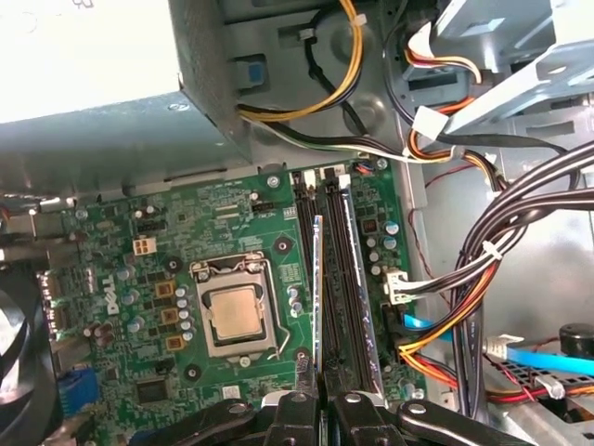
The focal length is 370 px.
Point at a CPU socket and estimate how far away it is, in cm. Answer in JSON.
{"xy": [234, 285], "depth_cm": 24.4}
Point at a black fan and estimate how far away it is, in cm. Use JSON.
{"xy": [30, 399], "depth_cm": 18.9}
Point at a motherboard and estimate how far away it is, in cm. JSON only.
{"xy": [184, 290], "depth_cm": 24.3}
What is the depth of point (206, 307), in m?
0.245
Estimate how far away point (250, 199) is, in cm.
24.9
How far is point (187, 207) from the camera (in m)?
0.249
